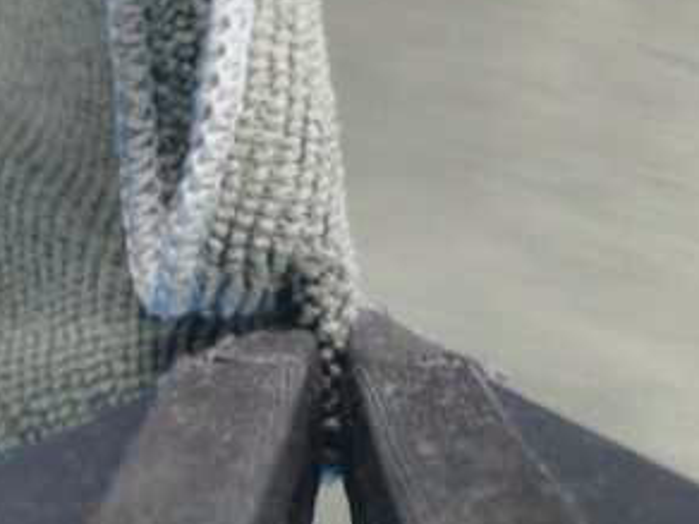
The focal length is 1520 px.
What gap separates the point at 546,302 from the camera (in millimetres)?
249

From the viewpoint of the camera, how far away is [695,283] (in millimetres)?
252

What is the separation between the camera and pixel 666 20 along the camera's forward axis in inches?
10.42

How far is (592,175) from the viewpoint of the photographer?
0.256 m

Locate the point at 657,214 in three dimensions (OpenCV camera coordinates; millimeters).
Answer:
(51, -8, 254)

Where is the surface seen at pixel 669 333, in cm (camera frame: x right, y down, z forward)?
(5.2, 1.2, 24.9)

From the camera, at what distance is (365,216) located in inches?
9.90

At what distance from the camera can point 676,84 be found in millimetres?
261

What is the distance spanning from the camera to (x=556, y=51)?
0.261 meters

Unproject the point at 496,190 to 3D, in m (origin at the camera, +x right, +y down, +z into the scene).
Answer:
(0.024, -0.012, 0.254)

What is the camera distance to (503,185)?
254 mm

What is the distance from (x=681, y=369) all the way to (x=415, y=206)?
5.1 centimetres

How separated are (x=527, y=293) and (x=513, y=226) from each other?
1.2 cm

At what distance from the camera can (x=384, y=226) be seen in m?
0.251
